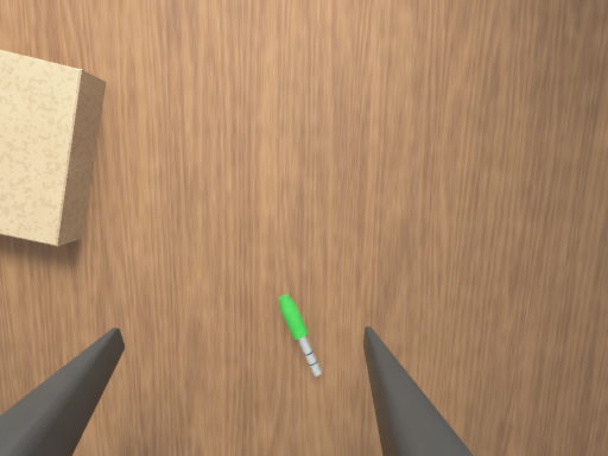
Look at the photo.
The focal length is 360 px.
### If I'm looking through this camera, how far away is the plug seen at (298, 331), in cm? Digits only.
22.9

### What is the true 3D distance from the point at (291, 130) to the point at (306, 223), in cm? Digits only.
5.8

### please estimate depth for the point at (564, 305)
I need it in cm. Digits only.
24.5

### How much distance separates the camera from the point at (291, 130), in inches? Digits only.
8.7

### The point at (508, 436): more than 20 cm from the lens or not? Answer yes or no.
Yes.

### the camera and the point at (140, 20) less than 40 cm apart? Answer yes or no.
Yes.

